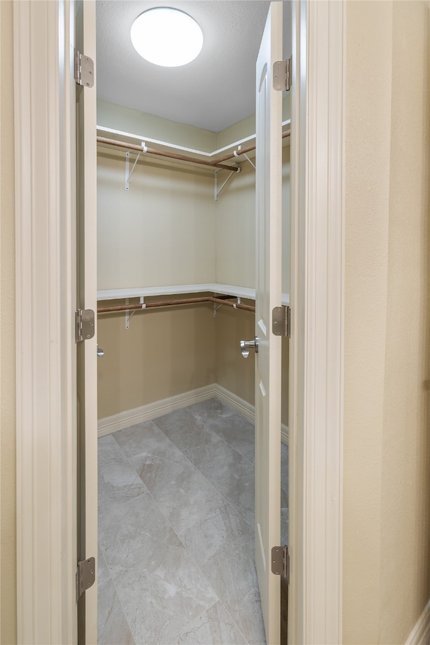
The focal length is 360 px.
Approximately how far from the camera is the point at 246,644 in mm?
1256

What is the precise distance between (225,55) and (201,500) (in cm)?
253

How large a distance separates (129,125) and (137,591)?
9.69 ft

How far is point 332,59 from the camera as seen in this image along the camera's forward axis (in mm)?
868

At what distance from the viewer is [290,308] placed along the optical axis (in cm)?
105

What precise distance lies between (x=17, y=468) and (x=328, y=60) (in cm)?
121

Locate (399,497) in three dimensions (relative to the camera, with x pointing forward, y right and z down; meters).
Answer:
(1.04, 0.54, 0.51)

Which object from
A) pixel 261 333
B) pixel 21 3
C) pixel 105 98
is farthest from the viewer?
pixel 105 98

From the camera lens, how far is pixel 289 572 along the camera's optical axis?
1082 millimetres

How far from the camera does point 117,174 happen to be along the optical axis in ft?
8.98

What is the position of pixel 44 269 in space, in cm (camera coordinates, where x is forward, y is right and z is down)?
(80, -39, -12)

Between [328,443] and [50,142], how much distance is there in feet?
3.26

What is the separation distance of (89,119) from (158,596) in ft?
5.72

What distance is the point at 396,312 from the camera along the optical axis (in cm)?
98

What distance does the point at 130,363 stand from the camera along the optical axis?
2.94 m

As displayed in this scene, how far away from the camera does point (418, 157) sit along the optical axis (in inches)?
40.0

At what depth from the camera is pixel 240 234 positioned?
10.0 ft

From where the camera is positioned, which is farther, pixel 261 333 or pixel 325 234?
pixel 261 333

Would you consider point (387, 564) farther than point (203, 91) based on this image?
No

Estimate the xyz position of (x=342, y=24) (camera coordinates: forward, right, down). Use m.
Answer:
(0.87, 0.31, -0.73)

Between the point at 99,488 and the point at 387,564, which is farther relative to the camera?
the point at 99,488

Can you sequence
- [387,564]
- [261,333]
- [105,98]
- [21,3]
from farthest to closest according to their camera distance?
[105,98]
[261,333]
[387,564]
[21,3]

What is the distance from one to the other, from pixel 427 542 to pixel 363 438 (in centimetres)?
60
